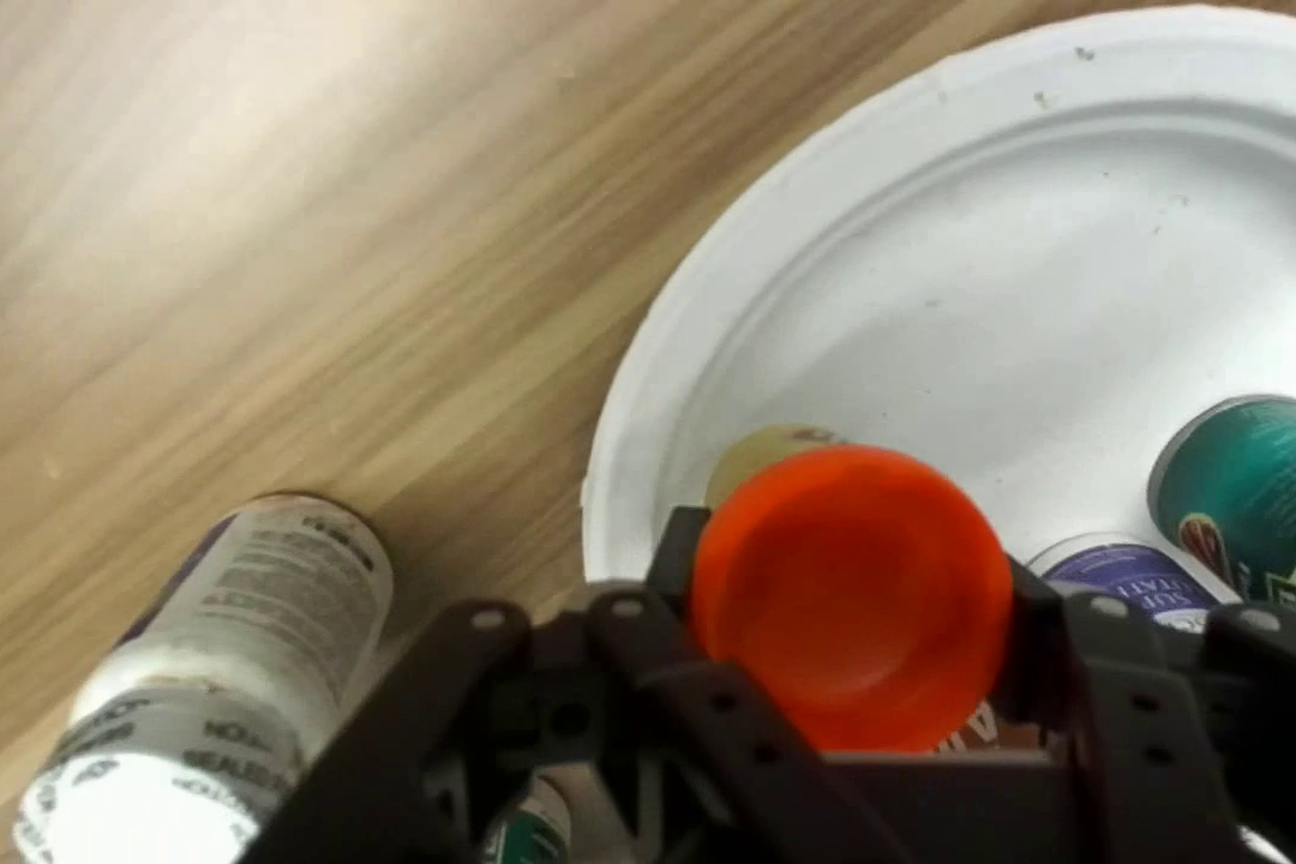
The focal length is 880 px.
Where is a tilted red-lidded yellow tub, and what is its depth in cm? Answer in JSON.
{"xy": [847, 606], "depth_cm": 14.1}
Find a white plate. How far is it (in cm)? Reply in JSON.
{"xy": [1032, 300], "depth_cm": 19.8}
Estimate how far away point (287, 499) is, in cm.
20.7
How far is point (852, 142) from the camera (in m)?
0.16
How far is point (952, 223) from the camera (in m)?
0.19
